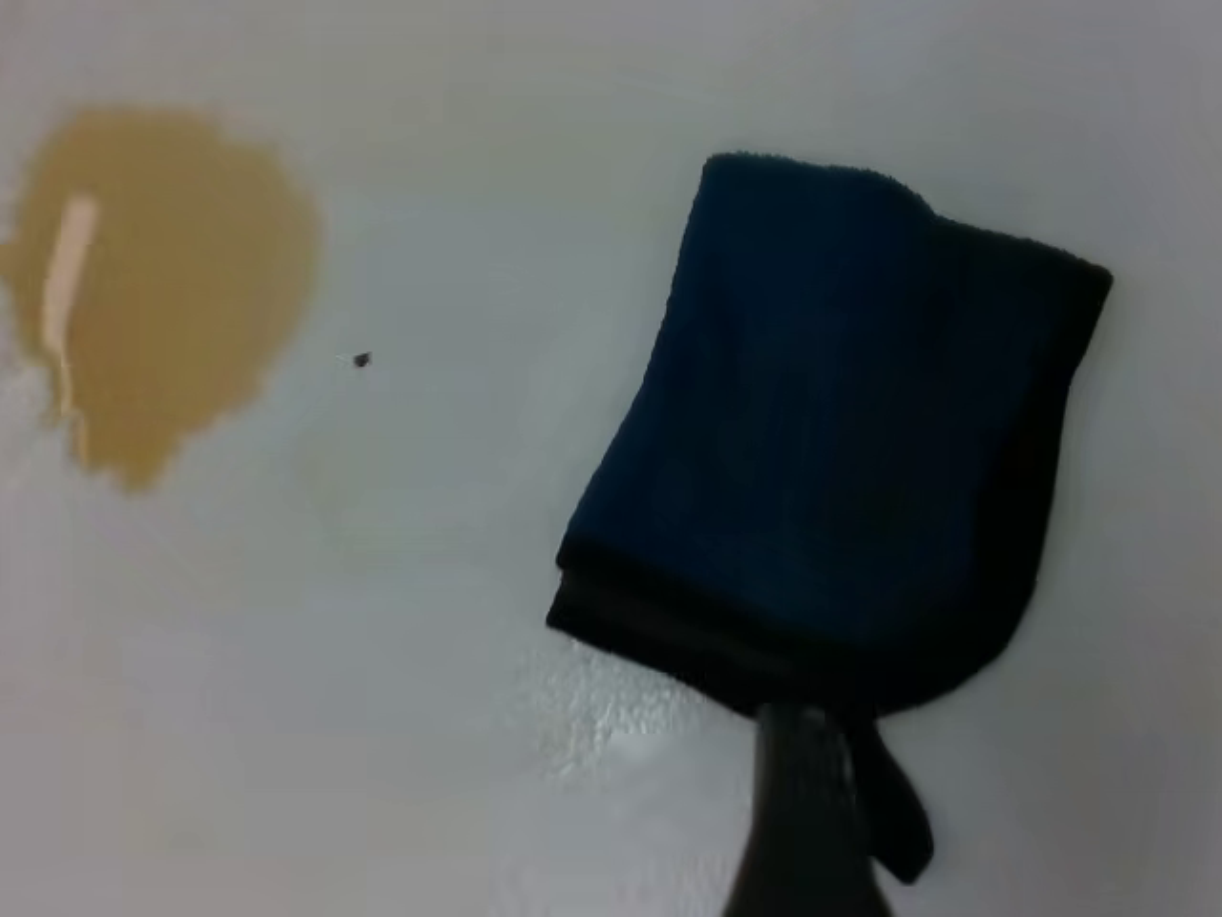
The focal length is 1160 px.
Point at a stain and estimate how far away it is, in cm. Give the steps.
Location: (159, 258)
Endpoints: (71, 432), (221, 131)
Size in pixels = sqrt((221 - 71)**2 + (432 - 131)**2) = 336 px
True size ~ 8.9 cm
Depth = focal length * true size / size in pixels = 1160 * 8.9 / 336 = 30.7 cm
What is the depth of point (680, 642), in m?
0.28
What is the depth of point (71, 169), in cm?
31.4
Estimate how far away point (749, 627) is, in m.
0.27
